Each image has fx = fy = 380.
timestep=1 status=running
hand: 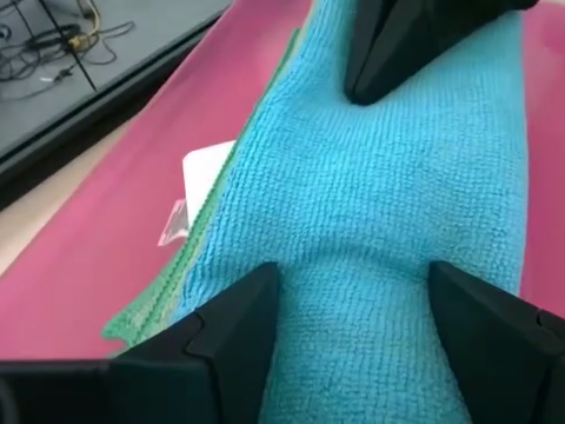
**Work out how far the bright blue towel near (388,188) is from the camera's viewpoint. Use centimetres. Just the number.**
11.5

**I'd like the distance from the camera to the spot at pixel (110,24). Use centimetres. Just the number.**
241.9

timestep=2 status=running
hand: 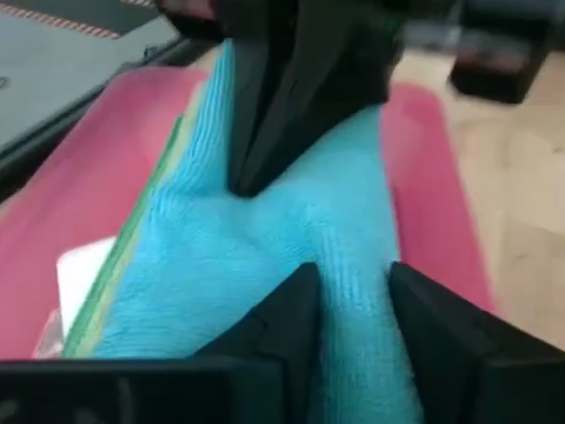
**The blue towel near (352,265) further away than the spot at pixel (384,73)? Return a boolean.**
False

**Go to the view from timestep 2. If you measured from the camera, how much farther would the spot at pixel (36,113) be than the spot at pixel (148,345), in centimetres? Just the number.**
190.8

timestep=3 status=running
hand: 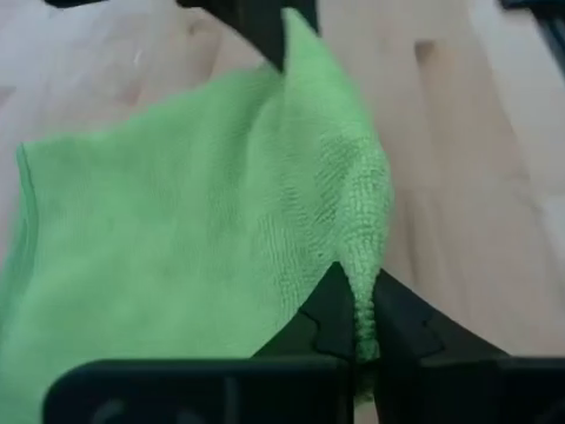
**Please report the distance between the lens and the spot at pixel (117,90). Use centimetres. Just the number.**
27.3

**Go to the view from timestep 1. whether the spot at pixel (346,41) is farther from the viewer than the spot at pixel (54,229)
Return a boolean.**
False

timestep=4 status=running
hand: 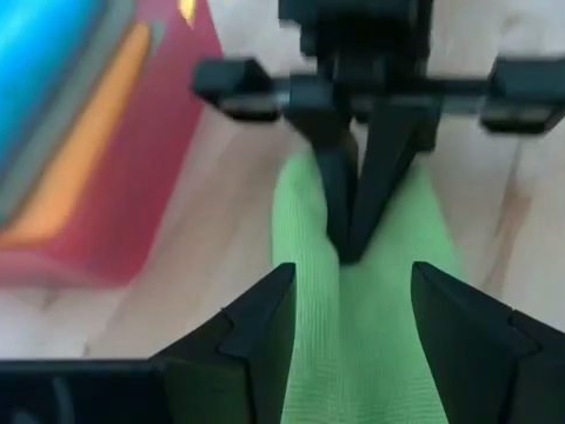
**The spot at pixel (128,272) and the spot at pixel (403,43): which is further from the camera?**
spot at pixel (128,272)

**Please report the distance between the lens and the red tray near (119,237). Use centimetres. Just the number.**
23.8

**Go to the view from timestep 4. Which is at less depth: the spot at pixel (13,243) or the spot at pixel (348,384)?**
spot at pixel (348,384)

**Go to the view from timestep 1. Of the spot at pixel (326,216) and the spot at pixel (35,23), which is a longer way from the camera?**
spot at pixel (35,23)

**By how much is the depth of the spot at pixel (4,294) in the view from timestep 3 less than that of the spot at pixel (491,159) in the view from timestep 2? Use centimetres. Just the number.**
8.3

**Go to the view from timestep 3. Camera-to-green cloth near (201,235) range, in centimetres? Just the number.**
18.4

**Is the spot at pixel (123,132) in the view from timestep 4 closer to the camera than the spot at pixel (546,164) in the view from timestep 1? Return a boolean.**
False

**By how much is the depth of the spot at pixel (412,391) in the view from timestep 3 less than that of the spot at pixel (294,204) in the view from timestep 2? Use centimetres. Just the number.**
6.8

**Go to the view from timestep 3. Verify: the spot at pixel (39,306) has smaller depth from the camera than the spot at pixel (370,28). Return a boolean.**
True

